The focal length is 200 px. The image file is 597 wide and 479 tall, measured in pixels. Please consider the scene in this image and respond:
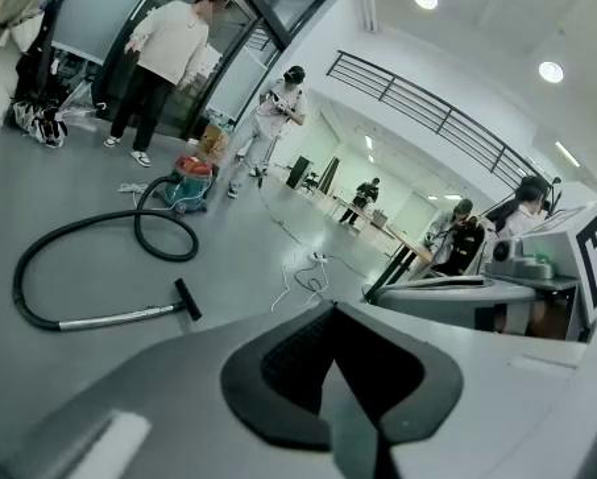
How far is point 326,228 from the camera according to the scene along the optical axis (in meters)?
3.55

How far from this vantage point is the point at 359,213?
452.3cm

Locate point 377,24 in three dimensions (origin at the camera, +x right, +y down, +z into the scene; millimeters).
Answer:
(1786, -5350, 2962)

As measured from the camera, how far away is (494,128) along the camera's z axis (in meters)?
2.60

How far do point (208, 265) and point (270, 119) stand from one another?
1.68 m

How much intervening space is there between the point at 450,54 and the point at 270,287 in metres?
5.88

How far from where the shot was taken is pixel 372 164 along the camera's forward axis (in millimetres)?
6278

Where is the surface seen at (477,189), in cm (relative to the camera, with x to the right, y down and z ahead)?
(377.0, -94.1, 309.5)

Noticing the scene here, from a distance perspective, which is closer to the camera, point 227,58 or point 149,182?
point 149,182

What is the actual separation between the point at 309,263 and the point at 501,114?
5.21 m

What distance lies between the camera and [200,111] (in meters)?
2.87

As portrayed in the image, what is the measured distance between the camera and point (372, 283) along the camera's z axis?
97.23 inches

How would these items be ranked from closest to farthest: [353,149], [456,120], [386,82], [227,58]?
[227,58] < [456,120] < [386,82] < [353,149]

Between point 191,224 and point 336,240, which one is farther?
point 336,240

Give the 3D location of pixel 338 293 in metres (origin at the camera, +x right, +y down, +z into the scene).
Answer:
(0.358, 0.513, 1.839)

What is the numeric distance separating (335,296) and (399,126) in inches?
152.35

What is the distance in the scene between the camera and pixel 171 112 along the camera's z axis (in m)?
2.55

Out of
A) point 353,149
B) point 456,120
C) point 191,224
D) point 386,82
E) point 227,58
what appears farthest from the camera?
point 353,149

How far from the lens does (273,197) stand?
11.284 ft

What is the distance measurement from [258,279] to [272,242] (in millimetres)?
640

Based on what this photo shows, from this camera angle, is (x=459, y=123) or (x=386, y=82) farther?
(x=386, y=82)

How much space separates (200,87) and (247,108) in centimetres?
110.3

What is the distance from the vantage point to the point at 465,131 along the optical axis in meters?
2.95
